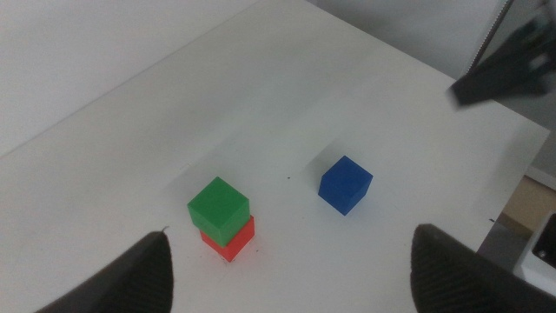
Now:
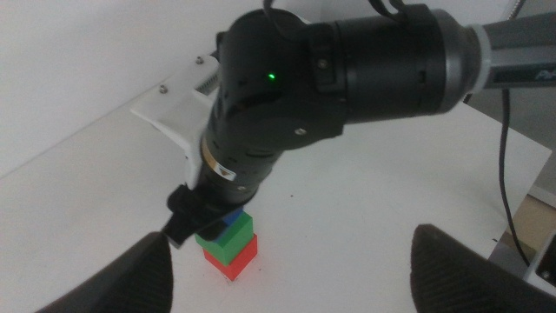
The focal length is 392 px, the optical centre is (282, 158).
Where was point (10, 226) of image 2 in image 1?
[5, 209]
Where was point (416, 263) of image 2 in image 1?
on the gripper
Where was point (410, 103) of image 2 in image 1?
moved
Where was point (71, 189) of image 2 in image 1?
[66, 172]
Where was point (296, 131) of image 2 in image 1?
moved
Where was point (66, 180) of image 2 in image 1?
[61, 163]
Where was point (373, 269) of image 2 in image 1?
[370, 249]
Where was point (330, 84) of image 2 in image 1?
moved
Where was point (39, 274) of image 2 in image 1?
[35, 256]
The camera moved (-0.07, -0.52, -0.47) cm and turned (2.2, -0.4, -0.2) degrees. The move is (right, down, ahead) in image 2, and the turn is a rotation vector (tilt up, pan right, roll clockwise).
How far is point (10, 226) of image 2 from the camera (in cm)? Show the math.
Same point in image 1: (5, 209)
Lens distortion: small
Without the rotation = (5, 209) rotated by (-2.2, 0.4, 0.2) degrees = (7, 223)
Shift in x = 7 - 10 = -3 px, too small to triangulate
Depth: about 55.7 cm
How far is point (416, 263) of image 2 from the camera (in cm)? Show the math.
Same point in image 1: it moves with the camera, so can't triangulate
Depth: about 11.3 cm
